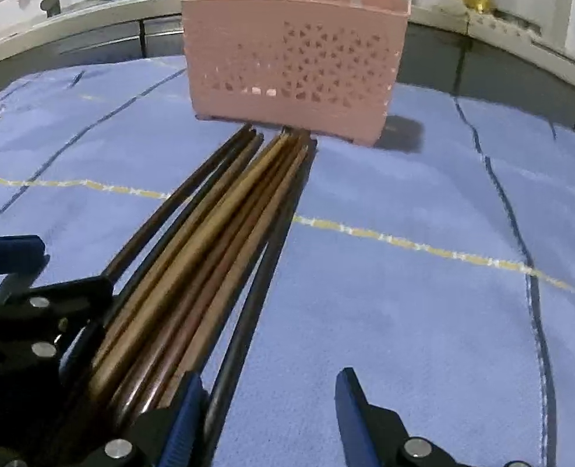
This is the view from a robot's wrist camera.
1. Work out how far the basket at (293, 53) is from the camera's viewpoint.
22.7 cm
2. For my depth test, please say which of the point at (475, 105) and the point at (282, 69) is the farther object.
the point at (475, 105)
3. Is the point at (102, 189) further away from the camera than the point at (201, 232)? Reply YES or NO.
YES
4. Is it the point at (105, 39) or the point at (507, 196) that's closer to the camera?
the point at (507, 196)
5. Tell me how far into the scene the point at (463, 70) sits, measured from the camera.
77.9 cm
